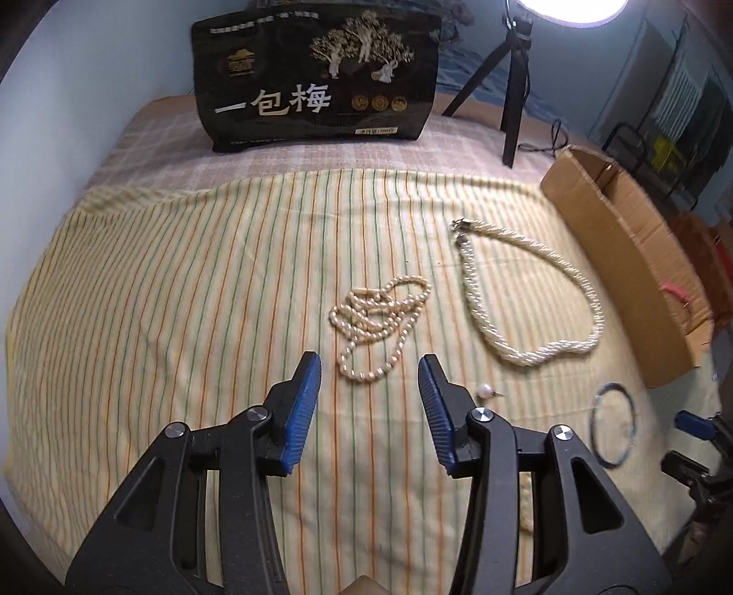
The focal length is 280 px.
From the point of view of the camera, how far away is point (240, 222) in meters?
0.187

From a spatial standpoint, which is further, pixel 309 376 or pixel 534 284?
pixel 534 284

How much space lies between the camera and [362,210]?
0.676 feet

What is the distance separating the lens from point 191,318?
5.75 inches

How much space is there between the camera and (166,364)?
129 mm

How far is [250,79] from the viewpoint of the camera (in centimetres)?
18.8

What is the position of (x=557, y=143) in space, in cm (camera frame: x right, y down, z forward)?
(34.7, -26.8, 37.9)

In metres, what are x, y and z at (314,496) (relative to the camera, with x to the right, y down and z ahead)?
(-0.026, 0.102, 0.110)

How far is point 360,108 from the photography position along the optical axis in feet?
0.780

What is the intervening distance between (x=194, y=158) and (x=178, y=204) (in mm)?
79

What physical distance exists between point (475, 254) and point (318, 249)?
11.5cm

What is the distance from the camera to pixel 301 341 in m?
0.151

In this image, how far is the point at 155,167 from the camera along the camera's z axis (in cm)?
22.0

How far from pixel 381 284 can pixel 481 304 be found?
6.8cm

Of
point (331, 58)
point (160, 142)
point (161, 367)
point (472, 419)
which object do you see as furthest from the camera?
point (160, 142)

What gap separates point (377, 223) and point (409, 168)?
0.285ft

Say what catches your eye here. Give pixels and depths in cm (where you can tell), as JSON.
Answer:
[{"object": "bunched pearl strand", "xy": [380, 320]}, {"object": "rope necklace", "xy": [527, 301]}, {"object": "striped cloth", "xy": [183, 283], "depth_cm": 15.7}, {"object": "pearl stud", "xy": [486, 391], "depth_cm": 14.4}]

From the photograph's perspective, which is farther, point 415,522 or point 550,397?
point 550,397
